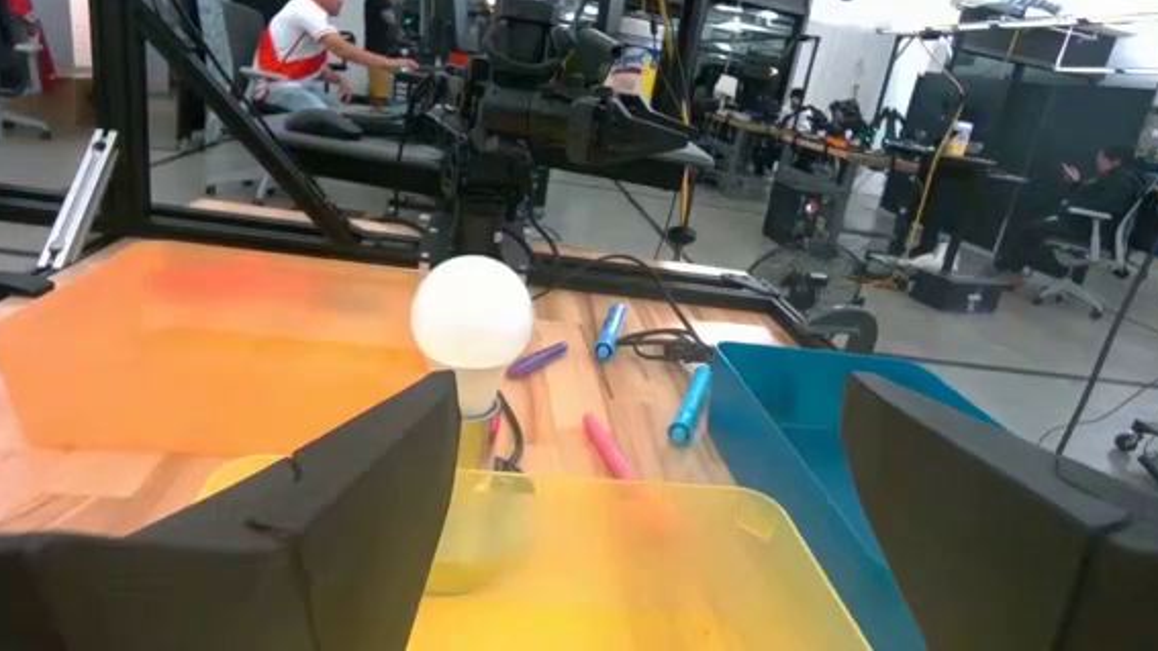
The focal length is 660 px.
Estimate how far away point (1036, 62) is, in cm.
441.9
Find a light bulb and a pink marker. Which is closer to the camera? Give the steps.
Light bulb: pixel (472, 311), depth ≈ 30.3 cm
Pink marker: pixel (595, 433), depth ≈ 47.2 cm
Compare the depths: 30.3 < 47.2
Closer to the camera: light bulb
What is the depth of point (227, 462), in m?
0.374
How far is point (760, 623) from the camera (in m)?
0.314
